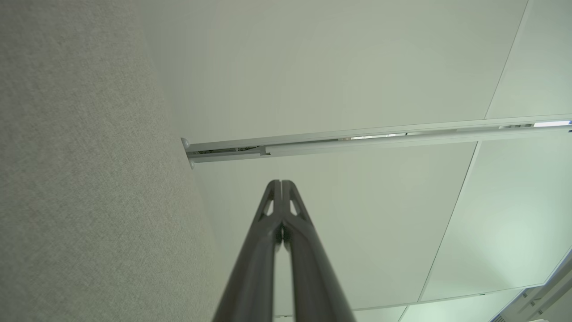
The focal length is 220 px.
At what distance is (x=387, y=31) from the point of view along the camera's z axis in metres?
0.594

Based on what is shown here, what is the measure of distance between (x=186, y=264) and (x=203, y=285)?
0.302 feet

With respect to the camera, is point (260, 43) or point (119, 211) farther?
point (260, 43)

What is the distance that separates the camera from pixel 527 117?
72.4cm

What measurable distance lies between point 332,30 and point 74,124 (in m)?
0.616

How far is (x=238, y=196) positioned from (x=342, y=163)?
0.401m

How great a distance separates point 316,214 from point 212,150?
464mm

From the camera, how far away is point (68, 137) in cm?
15.7

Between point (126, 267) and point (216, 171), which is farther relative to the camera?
point (216, 171)

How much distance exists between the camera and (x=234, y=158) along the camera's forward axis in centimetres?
74.8

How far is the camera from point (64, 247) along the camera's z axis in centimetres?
14.3

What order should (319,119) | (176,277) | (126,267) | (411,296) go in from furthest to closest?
(411,296), (319,119), (176,277), (126,267)

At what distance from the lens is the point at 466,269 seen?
3.580 ft

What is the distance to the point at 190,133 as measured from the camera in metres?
0.696

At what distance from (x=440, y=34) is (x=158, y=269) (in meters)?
0.856

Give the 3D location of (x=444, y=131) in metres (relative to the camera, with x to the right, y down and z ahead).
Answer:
(0.548, -0.136, 0.745)

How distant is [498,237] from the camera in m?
0.991

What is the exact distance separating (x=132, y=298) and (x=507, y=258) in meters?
1.594

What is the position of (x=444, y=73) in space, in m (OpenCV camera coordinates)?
(0.488, -0.302, 0.660)

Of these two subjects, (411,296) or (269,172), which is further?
(411,296)

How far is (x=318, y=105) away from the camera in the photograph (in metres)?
0.686

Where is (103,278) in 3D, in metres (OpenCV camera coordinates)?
(-0.151, 0.090, 0.173)

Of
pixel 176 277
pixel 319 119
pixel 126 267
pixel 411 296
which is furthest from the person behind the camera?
pixel 411 296
